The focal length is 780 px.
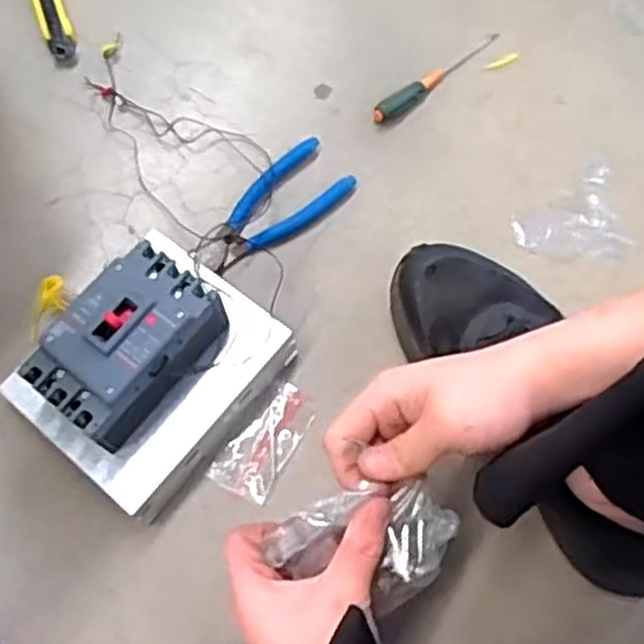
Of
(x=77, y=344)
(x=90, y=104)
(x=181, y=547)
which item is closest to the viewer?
(x=77, y=344)

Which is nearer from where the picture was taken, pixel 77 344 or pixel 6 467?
pixel 77 344

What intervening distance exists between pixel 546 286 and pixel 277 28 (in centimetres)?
33.1

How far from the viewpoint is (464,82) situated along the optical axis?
0.703 m

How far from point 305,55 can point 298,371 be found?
289 mm

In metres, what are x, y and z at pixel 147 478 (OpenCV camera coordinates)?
(-0.125, 0.112, 0.559)

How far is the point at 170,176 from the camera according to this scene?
66.0cm

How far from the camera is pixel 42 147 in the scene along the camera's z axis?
657 mm

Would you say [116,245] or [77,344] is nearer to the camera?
[77,344]

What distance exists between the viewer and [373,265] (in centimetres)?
65.9

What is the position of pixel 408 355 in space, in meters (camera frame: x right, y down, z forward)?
(0.068, 0.026, 0.625)

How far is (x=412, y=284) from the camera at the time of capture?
2.014 ft

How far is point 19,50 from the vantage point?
673mm

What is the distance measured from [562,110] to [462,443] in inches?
15.13

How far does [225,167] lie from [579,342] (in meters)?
0.354

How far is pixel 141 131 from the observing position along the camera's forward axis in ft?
2.191

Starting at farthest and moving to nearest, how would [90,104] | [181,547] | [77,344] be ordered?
[90,104] → [181,547] → [77,344]

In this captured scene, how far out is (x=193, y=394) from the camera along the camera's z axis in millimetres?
580

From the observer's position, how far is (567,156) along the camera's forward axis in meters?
0.696

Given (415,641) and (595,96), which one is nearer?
(415,641)

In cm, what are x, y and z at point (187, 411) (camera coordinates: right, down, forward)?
(-10.0, 6.6, 57.7)

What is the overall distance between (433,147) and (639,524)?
0.345 metres

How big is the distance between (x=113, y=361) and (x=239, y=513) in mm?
162
